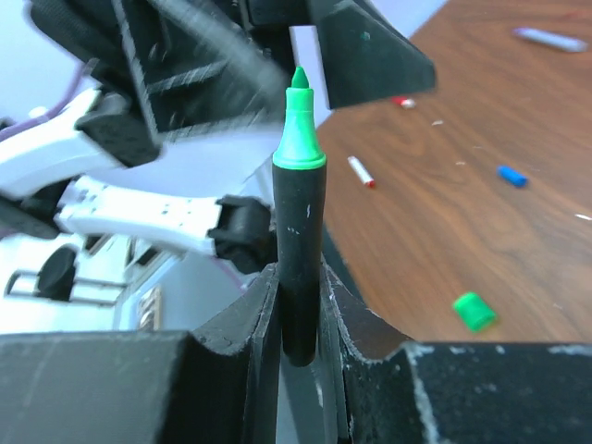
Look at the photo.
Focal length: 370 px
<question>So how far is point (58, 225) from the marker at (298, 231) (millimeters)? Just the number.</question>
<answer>458</answer>
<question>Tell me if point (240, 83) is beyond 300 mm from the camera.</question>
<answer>nope</answer>
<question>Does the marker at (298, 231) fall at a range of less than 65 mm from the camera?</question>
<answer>nope</answer>
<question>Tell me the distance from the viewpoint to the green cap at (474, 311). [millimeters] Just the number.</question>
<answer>344</answer>
